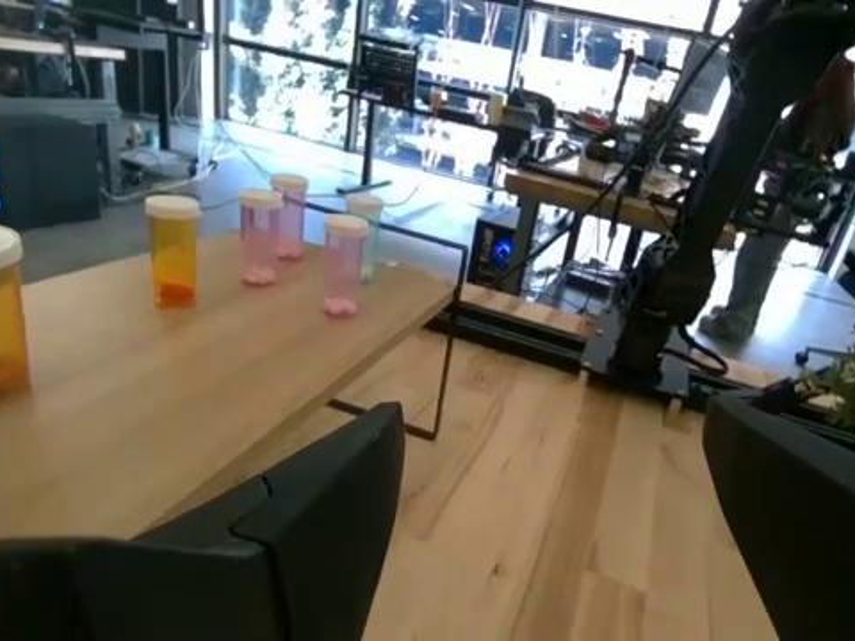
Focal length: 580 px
### Tell me the gap between the fingertips and the white cap located at column 171, row 207. No need to be exact.
about 298 mm

